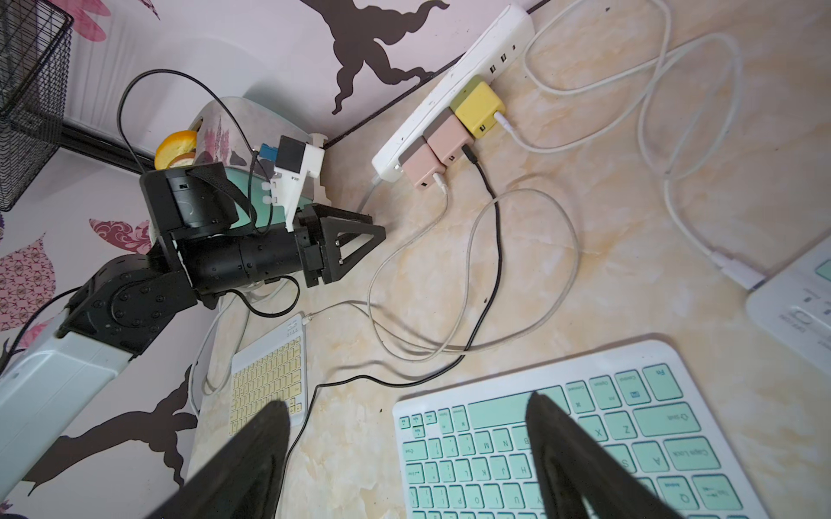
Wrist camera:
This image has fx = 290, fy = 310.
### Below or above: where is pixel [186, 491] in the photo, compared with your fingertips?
below

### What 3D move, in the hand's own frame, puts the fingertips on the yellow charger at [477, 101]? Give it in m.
right 0.077 m, up 0.081 m, forward 0.291 m

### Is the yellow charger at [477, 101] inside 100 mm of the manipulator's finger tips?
no

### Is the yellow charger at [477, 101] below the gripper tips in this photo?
no

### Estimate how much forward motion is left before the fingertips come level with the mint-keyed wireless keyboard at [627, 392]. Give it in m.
0.077 m

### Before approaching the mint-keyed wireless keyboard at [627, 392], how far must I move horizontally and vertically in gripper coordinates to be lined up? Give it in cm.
right 15.3 cm, down 8.4 cm

